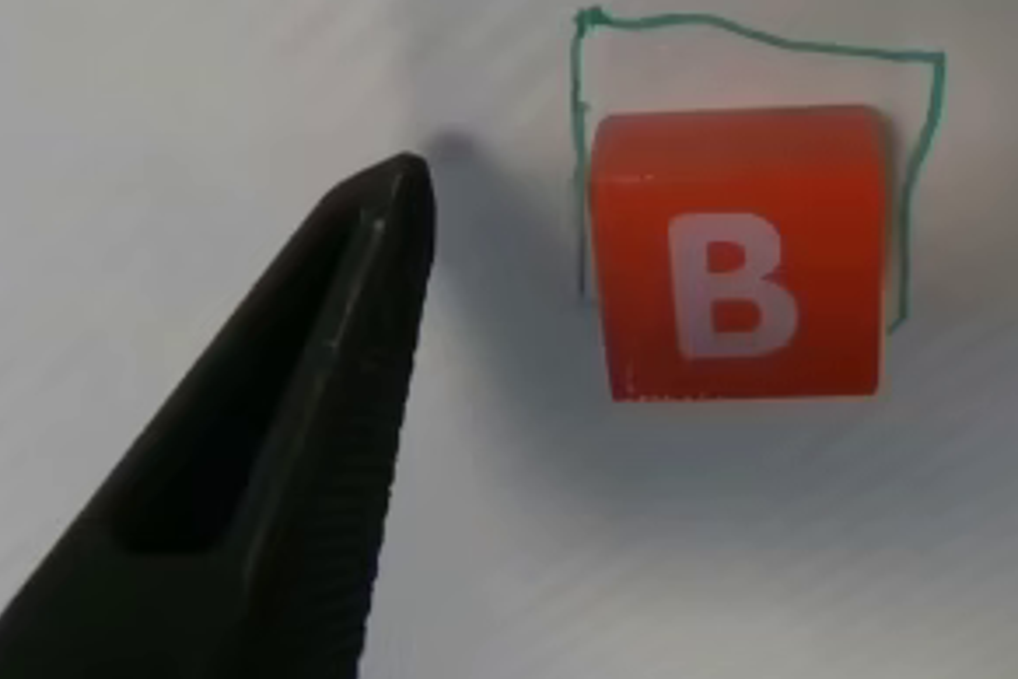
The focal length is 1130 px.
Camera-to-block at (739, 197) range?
11.4 cm

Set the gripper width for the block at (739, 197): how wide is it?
3.0 cm

